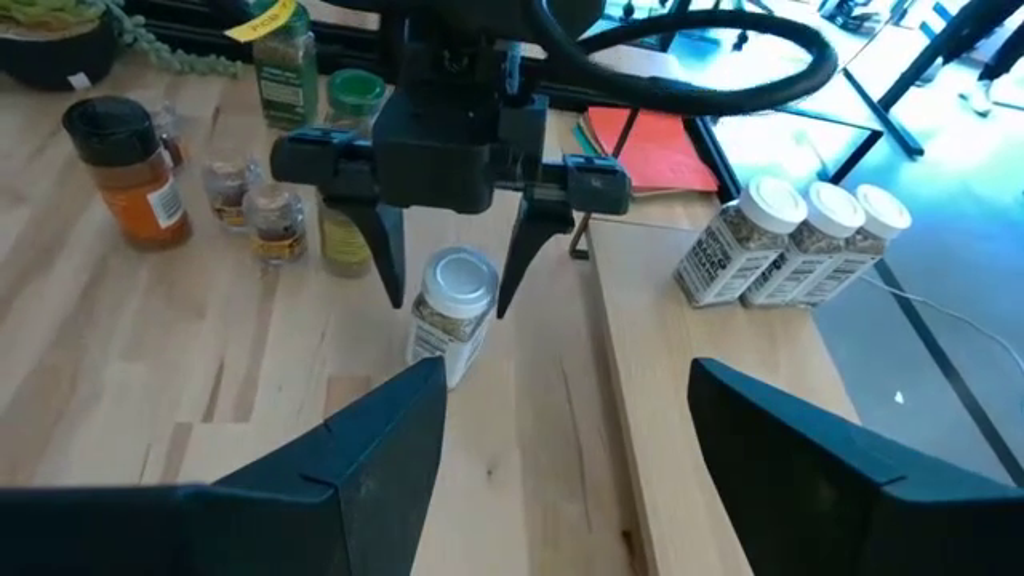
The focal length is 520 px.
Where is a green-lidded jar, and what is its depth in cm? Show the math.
Position in the image: (285, 48)
Opposite edges: (256, 70), (315, 64)
Size in the image = √((315 − 256)² + (70 − 64)²) = 59 px
Physical size ≈ 4.9 cm
Distance from the camera = focal length × physical size ÷ size in the image = 520 × 4.9 ÷ 59 = 43.2 cm
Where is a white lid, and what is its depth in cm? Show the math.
Position in the image: (460, 272)
Opposite edges: (423, 282), (496, 282)
Size in the image = 496 − 423 = 73 px
Physical size ≈ 4.3 cm
Distance from the camera = focal length × physical size ÷ size in the image = 520 × 4.3 ÷ 73 = 30.6 cm
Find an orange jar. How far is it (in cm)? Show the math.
Position in the image: (108, 125)
Opposite edges: (94, 98), (172, 245)
Size in the image = √((172 − 94)² + (245 − 98)²) = 166 px
Physical size ≈ 10.8 cm
Distance from the camera = focal length × physical size ÷ size in the image = 520 × 10.8 ÷ 166 = 33.8 cm
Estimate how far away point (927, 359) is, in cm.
171.1
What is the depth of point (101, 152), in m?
0.311
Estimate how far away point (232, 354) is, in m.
0.353
